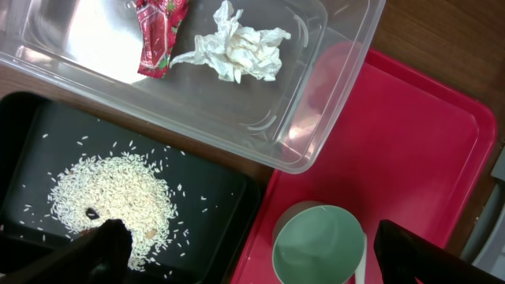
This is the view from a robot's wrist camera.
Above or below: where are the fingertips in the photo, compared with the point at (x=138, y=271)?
In the photo, the fingertips are above the point at (x=138, y=271).
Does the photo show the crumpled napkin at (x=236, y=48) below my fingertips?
No.
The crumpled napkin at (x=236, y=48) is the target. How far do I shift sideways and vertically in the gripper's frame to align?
Shift 1.7 centimetres to the left and 4.3 centimetres up.
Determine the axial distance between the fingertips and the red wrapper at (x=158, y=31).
Estimated 22.0 centimetres.
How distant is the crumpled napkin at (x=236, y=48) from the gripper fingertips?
Around 21.7 centimetres to the crumpled napkin at (x=236, y=48).
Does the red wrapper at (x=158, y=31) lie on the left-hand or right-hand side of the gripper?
Going by the photo, left.
